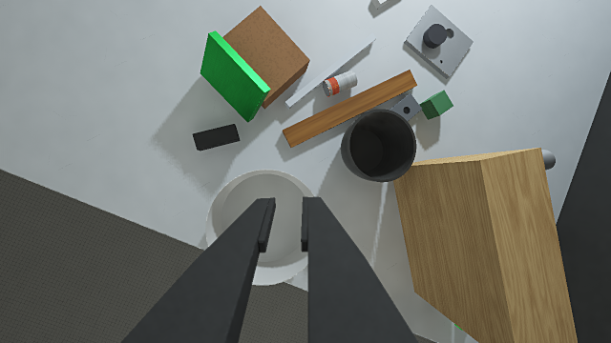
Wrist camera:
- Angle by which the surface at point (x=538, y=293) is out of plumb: 90 deg
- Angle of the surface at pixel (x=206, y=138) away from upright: 90 deg
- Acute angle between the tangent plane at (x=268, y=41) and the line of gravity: 90 deg
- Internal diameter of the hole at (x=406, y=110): 1.3 centimeters
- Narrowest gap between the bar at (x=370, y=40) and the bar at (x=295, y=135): 2.7 centimeters
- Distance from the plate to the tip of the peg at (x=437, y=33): 1.4 centimeters
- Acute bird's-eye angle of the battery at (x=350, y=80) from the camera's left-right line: 24 deg
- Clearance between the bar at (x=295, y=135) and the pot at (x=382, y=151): 1.5 centimeters
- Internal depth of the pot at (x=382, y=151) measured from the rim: 7.0 centimeters
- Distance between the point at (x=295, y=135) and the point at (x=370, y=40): 20.2 centimeters
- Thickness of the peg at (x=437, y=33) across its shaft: 3.5 centimeters
